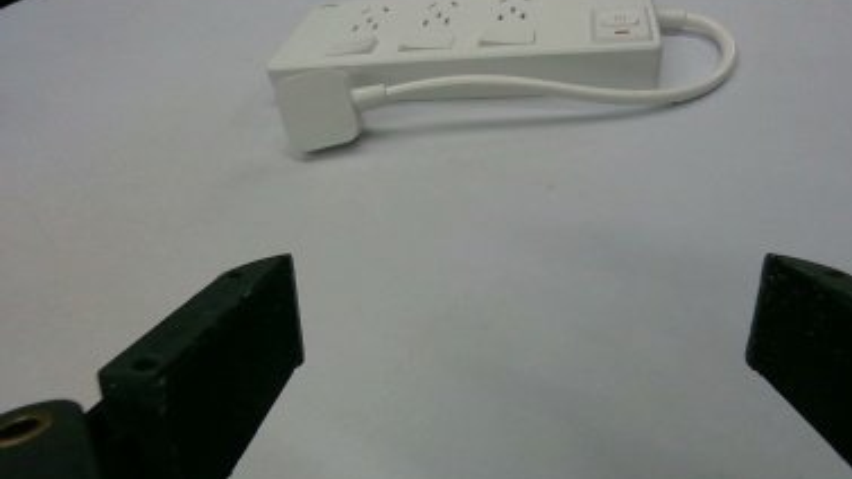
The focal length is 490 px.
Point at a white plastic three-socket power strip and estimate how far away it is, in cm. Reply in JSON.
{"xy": [561, 39], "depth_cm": 24.8}
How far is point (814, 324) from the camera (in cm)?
7.9
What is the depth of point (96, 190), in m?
0.259
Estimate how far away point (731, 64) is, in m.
0.248
